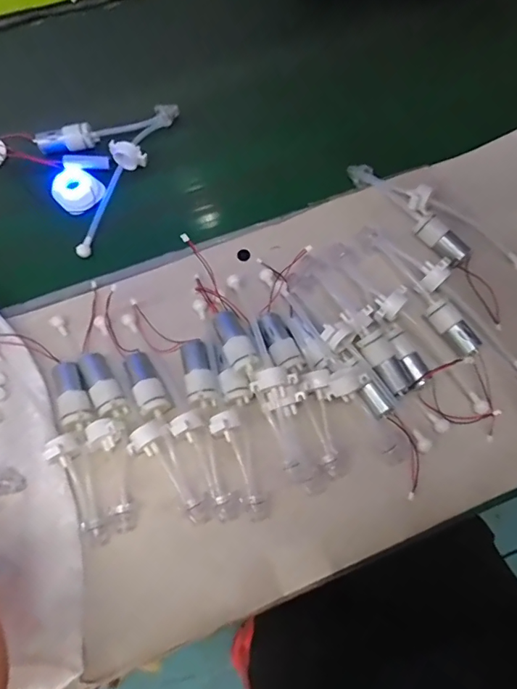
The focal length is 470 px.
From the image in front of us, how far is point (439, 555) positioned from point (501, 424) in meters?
0.164

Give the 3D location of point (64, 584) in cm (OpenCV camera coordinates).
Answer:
(-15.8, 19.7, 38.7)

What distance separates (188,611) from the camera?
0.387m

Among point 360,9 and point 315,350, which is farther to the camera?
point 360,9

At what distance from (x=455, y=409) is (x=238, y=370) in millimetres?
206

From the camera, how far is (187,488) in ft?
1.341

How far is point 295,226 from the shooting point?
494 millimetres

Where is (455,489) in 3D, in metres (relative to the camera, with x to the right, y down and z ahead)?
(0.199, 0.146, 0.464)

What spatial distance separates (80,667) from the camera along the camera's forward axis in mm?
356

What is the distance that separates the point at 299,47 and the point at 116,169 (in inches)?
20.43

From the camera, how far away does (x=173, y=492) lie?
41.1cm

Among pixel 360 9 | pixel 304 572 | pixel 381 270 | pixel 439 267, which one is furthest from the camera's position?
pixel 360 9

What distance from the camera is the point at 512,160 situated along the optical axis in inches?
20.01

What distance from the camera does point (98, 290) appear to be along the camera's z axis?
48.0 centimetres

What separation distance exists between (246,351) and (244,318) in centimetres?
4.1

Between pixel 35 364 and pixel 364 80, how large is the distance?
0.789 m

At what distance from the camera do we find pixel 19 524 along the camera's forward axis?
0.405 metres

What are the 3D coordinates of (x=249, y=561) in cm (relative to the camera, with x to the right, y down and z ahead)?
(-0.8, 18.6, 39.8)

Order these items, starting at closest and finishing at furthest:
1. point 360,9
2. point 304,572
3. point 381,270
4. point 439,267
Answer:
point 304,572
point 439,267
point 381,270
point 360,9

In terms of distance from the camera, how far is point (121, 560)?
15.67 inches

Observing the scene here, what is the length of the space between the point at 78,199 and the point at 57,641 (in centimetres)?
42.1

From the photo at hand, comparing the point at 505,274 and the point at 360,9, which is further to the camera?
the point at 360,9

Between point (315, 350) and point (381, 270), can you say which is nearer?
point (315, 350)
